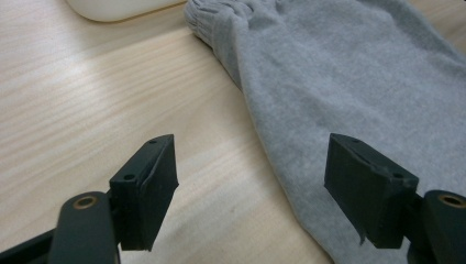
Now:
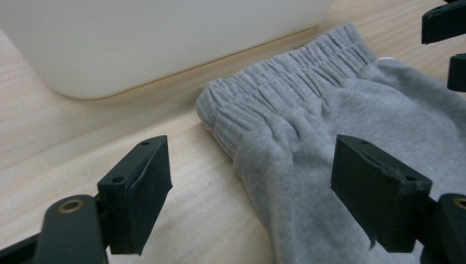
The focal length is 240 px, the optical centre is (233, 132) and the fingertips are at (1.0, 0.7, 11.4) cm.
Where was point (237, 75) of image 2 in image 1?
out of view
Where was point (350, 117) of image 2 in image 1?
[298, 7]
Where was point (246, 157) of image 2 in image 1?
[217, 32]
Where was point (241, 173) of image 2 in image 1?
[218, 51]
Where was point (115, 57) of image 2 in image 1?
out of view
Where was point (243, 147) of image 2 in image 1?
[217, 25]
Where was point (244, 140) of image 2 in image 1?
[217, 19]
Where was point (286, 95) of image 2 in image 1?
out of view
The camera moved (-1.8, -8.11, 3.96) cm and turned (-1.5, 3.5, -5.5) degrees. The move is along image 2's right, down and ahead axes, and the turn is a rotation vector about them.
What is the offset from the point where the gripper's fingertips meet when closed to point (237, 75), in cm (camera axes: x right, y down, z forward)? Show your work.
In image 1: out of view, so can't triangulate
Depth ≈ 14.5 cm
Right of the camera = (x - centre x) · depth / focal length = (237 - 233) · 14.5 / 240 = 0.2 cm
Down from the camera = (y - centre y) · depth / focal length = (75 - 132) · 14.5 / 240 = -3.4 cm
Offset = (right, down, depth) - fingertips = (0.2, -3.4, 14.5) - (1.0, 0.7, 11.4) = (-0.8, -4.1, 3.1) cm
Between the fingers? no
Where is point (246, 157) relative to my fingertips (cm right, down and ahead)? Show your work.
In image 1: (217, 32)
Lens distortion: small
Without the rotation = (217, 32) rotated by (1.5, -3.5, 5.5) degrees = (212, 22)
Parallax in y = 22 - 157 = -135 px
Pixels from centre = 22 - 132 = -110 px
Depth = (focal length · move down - pixels from centre · move ahead) / parallax = (240 · (-8.11) - (-110) · 3.96) / (-135) = (-1946.4 - (-435.6)) / (-135) = -1510.8 / (-135) = 11.2 cm
Right of the camera = (x - centre x) · depth / focal length = (246 - 233) · 11.2 / 240 = 0.6 cm
Down from the camera = (y - centre y) · depth / focal length = (157 - 132) · 11.2 / 240 = 1.2 cm
Offset = (right, down, depth) - fingertips = (0.6, 1.2, 11.2) - (1.0, 0.7, 11.4) = (-0.4, 0.5, -0.2) cm
Between the fingers? yes
